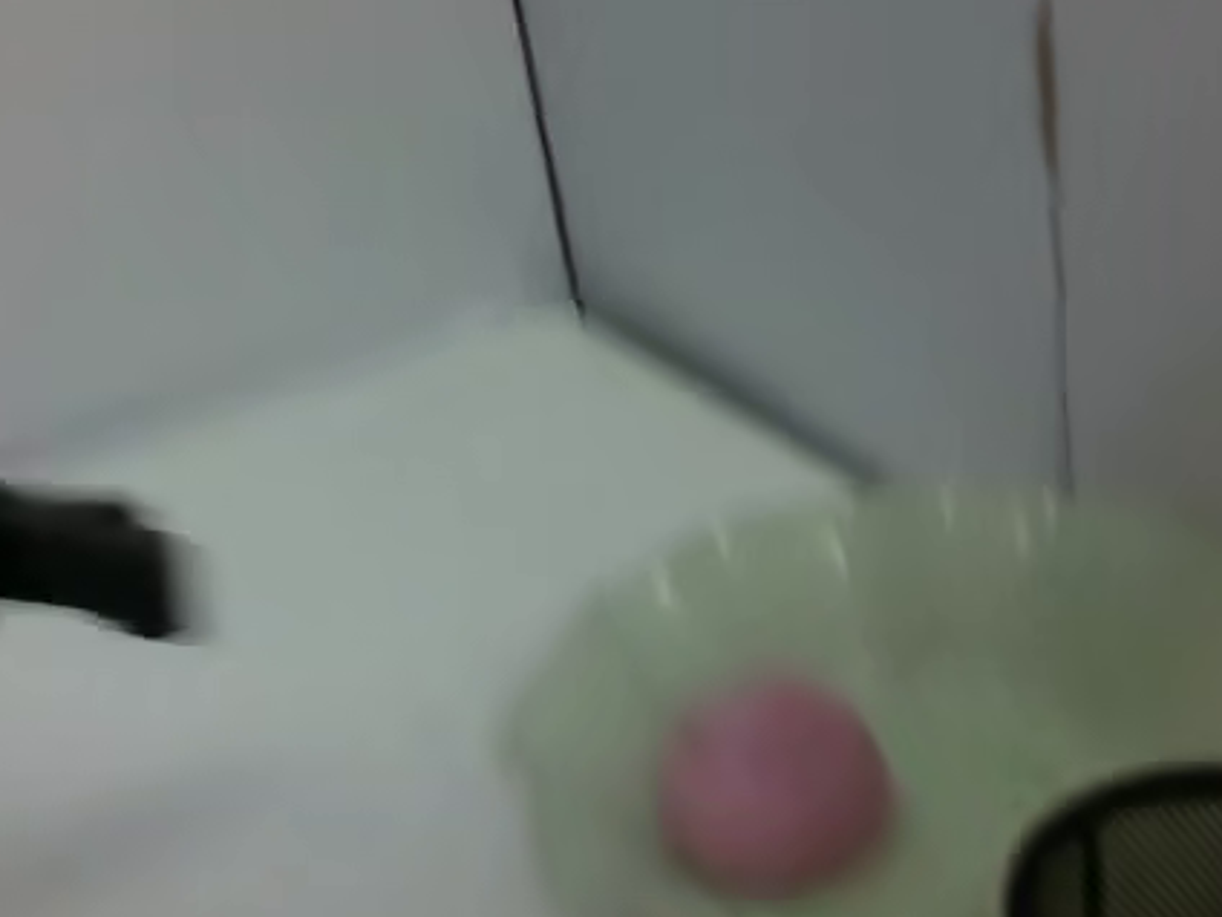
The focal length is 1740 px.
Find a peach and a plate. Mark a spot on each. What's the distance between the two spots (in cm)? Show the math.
Peach: pixel (773, 785), depth ~ 47.2 cm
Plate: pixel (1148, 641), depth ~ 50.4 cm
Offset in the image plane ~ 11.7 cm
Depth offset = 50.4 - 47.2 = 3.2 cm
Straight-line distance = sqrt(offset in the image plane**2 + depth offset**2) = sqrt(11.7**2 + 3.2**2) = 12.1 cm
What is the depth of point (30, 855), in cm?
56.6
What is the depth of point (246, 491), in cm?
78.4
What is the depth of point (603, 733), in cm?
51.1
